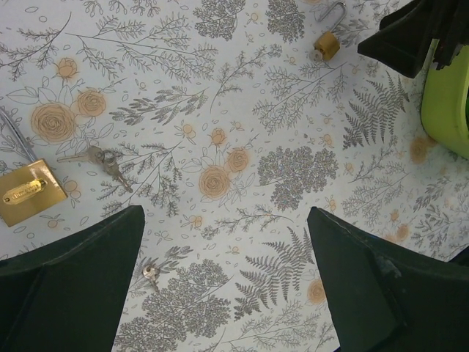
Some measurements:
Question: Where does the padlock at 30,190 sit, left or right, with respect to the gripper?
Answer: Left.

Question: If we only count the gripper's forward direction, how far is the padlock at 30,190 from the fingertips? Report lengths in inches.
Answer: Roughly 3.2 in.

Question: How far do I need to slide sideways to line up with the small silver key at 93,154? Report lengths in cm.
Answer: 14.0 cm to the left.

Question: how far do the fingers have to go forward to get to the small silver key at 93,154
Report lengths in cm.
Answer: Roughly 12.7 cm.

